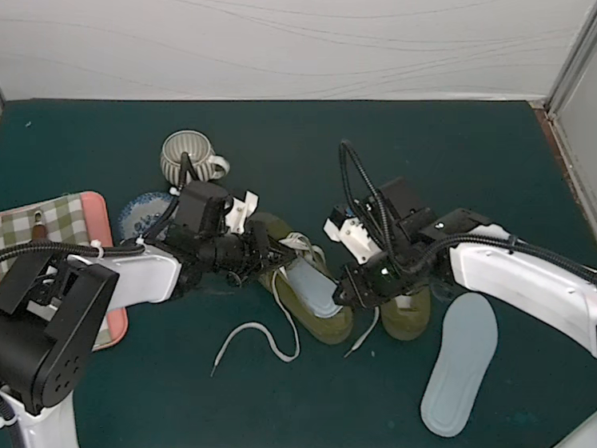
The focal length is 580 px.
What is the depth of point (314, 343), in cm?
90.8
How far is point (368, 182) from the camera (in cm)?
73.1
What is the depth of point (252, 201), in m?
0.93
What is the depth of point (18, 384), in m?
0.49
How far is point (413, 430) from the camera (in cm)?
82.6
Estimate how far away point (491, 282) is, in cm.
60.1
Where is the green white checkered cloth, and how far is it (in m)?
(65, 221), 1.037 m
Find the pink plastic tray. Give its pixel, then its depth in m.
(97, 208), 1.063 m
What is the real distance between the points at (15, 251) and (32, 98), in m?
0.82
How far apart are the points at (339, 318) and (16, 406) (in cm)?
48.3
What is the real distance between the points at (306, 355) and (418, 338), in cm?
17.5
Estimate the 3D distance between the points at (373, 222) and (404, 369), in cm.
27.4
